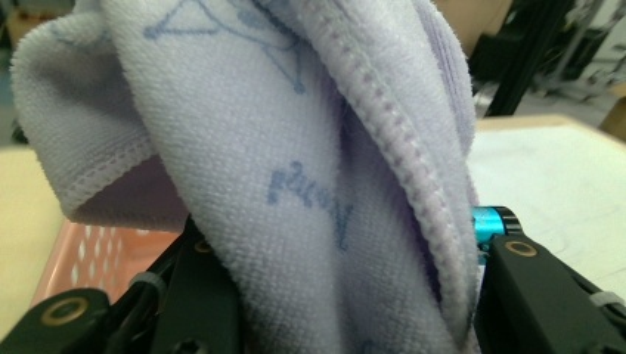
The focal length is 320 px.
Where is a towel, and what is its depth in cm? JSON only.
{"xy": [267, 115], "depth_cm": 6.3}
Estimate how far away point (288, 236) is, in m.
0.06
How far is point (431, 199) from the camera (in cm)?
6.2
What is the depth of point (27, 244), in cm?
25.8
